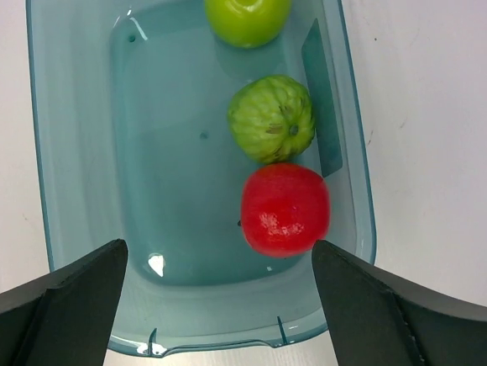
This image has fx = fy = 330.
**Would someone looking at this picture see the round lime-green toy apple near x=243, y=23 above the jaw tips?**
yes

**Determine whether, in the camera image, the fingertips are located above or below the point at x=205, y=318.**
above

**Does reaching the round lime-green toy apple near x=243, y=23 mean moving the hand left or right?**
right

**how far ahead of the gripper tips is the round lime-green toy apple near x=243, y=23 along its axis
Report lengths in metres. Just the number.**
0.226

